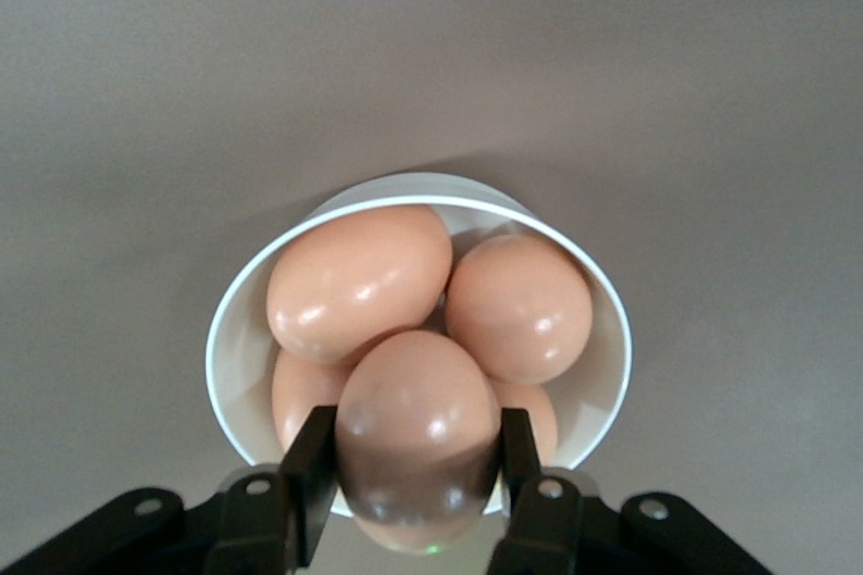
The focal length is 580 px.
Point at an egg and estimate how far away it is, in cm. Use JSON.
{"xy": [362, 278], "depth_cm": 14.9}
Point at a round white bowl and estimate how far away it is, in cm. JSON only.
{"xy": [587, 392], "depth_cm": 18.0}
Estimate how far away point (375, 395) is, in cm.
14.0
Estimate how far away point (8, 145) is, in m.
0.17
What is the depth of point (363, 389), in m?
0.14
